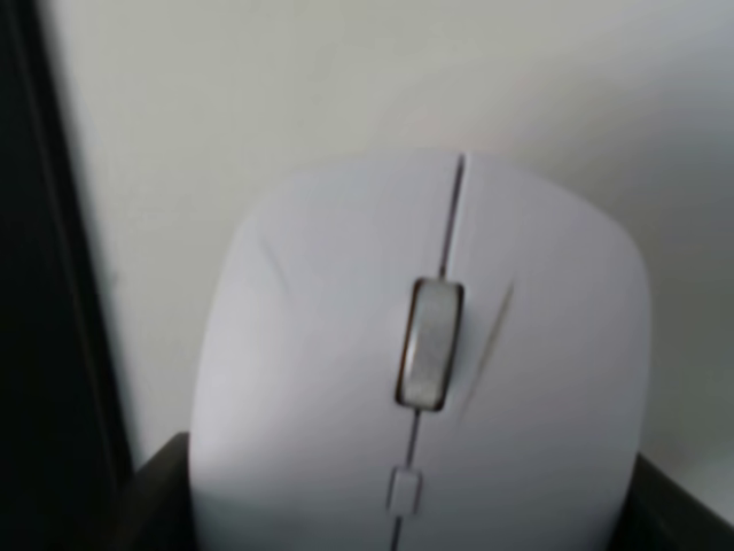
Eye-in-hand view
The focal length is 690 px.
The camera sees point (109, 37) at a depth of 0.121 m.
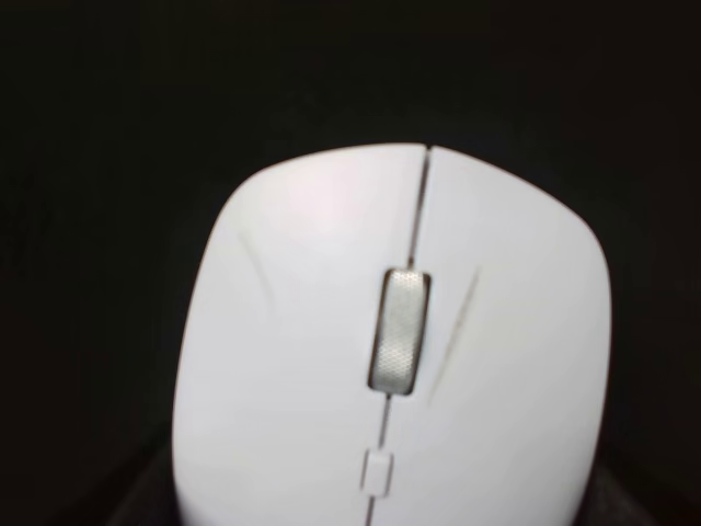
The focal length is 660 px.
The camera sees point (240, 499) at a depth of 0.084 m.
